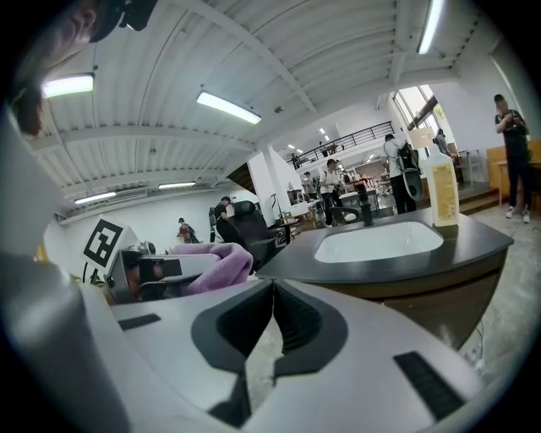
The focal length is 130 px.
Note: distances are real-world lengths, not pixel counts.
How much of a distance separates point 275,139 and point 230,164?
6.130ft

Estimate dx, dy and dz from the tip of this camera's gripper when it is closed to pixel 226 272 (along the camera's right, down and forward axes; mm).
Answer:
(-53, 18, 43)

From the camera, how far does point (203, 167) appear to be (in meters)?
3.780

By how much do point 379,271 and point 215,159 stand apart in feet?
14.379

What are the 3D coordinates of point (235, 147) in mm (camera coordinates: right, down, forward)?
(-968, -1764, 2949)

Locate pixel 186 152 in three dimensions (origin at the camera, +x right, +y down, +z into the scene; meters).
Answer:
(-2.184, -1.611, 2.642)

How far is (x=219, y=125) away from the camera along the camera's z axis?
2.224m

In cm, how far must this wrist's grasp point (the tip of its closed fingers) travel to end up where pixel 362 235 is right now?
57.2

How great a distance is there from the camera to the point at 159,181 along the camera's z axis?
3.019 m

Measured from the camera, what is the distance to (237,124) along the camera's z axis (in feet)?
7.922

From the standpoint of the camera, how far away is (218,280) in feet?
0.465

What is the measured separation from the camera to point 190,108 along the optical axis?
4.933 feet

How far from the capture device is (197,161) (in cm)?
330.3

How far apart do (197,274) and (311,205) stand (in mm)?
2809

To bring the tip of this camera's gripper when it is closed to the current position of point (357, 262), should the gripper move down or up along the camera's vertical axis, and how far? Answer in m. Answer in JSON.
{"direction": "down", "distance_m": 0.082}

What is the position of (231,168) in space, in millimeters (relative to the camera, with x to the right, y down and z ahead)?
(-1466, -1670, 4158)

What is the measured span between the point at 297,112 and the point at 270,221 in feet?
10.511

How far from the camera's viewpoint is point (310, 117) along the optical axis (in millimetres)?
2466

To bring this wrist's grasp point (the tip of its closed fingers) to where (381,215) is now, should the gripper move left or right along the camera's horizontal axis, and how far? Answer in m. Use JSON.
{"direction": "right", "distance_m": 2.284}

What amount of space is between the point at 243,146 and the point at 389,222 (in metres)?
3.577

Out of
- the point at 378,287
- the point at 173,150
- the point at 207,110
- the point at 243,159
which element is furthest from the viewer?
the point at 243,159

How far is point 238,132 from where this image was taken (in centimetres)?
271.1

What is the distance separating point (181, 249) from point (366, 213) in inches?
28.88

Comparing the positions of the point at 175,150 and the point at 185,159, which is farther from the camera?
the point at 185,159

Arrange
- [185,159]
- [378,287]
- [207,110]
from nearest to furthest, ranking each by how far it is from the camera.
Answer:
1. [378,287]
2. [207,110]
3. [185,159]

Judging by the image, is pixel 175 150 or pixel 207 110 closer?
pixel 207 110

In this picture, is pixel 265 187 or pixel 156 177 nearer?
pixel 156 177
